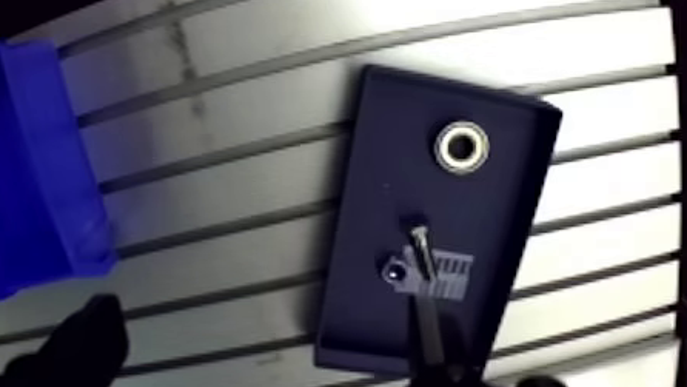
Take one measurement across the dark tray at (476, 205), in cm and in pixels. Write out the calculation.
Actual span ≈ 12.6 cm
Edges: (339, 214), (523, 247)
Apparent span = sqrt((523 - 339)^2 + (247 - 214)^2) = 187 px
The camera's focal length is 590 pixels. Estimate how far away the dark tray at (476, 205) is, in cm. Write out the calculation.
Distance from the camera = focal length * actual span / apparent span = 590 * 12.6 / 187 = 39.8 cm
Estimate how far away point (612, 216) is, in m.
0.415
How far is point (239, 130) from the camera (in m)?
0.373
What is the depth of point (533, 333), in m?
0.448
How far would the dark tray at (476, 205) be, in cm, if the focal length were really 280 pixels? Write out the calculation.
Distance from the camera = focal length * actual span / apparent span = 280 * 12.6 / 187 = 18.9 cm
